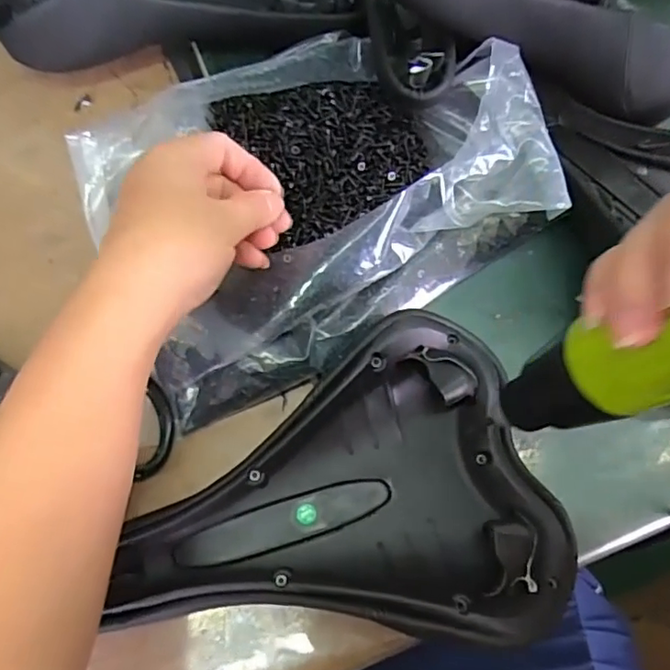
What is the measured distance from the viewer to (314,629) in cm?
30.6

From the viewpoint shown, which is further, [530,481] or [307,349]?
[307,349]

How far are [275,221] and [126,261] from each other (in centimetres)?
10.5

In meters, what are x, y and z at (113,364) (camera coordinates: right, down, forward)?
(-0.092, 0.012, 0.237)

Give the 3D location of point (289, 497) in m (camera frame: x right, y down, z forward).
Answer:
(-0.024, 0.085, 0.301)

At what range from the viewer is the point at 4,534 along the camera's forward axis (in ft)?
0.669

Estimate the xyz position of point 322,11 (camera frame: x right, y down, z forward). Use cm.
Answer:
(-0.9, -23.1, 41.0)

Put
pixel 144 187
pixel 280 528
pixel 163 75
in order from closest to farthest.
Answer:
pixel 144 187
pixel 280 528
pixel 163 75

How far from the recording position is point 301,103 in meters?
0.382

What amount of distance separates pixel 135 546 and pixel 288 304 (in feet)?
0.500

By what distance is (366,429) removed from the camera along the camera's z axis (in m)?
0.305

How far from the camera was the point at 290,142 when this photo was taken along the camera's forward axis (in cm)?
37.5

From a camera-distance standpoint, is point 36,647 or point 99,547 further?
point 99,547

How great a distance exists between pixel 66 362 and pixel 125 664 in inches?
7.16

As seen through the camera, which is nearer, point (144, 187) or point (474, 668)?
point (144, 187)

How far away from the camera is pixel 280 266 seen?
353mm

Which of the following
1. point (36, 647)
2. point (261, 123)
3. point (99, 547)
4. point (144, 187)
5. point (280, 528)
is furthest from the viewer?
point (261, 123)

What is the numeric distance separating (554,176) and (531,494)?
7.52 inches

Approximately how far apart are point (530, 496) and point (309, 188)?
22.6 cm

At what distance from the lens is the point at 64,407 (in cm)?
22.4

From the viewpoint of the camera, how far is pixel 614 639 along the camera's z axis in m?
0.403

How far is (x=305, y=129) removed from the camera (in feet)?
1.233

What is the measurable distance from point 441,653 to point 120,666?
0.193 m
